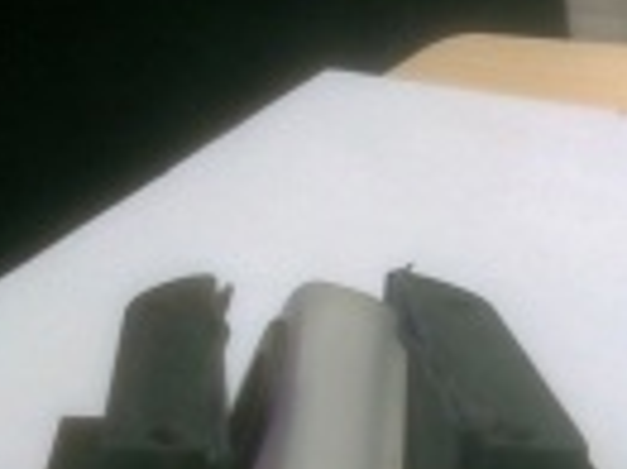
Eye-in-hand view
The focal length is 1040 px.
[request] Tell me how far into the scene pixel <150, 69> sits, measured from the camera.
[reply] 44.9 inches
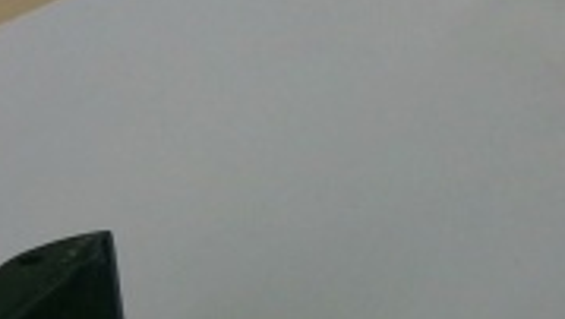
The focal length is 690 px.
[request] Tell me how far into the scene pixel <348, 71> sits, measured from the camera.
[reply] 12.8 inches
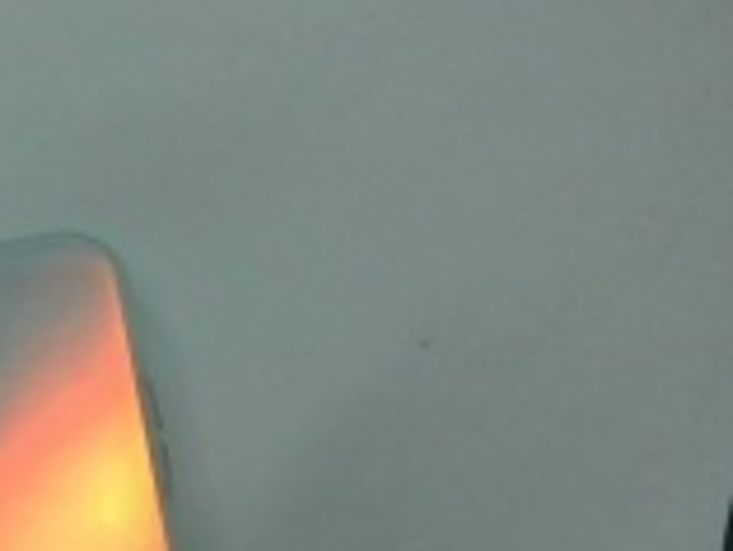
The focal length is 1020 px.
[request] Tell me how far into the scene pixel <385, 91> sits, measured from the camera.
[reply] 9.1 inches
